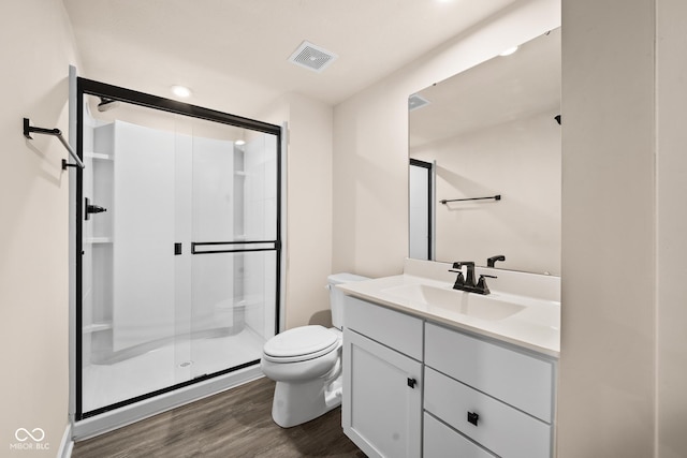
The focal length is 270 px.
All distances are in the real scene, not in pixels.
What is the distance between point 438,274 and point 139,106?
92.2 inches

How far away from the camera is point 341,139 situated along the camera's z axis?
95.3 inches

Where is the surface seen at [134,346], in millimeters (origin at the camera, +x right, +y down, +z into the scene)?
(-1700, 961, 2215)

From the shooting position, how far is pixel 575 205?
0.56 meters

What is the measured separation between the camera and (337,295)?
82.0 inches

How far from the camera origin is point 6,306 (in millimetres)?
803

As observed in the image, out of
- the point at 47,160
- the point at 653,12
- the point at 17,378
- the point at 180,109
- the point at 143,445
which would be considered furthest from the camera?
the point at 180,109

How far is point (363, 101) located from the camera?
2215 mm

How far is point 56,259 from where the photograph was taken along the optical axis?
128 centimetres

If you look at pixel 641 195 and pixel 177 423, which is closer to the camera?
pixel 641 195

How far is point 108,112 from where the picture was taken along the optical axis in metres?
1.92

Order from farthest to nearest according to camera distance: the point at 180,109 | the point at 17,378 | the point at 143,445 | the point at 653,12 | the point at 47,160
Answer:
the point at 180,109 → the point at 143,445 → the point at 47,160 → the point at 17,378 → the point at 653,12

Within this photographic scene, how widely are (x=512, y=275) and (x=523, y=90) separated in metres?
0.90

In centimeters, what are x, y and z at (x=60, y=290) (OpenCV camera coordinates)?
(-141, 30, 135)

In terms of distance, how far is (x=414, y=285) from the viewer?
154 centimetres

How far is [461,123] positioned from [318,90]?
1.25 metres

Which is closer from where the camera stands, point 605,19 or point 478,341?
point 605,19

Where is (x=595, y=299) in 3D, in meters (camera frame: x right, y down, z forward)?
(0.50, 0.14, 0.54)

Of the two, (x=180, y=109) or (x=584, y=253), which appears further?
(x=180, y=109)

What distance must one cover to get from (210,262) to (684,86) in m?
2.44

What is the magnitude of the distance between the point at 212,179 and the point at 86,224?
0.85 m

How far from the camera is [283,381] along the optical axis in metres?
1.55

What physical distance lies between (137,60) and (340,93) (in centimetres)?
145
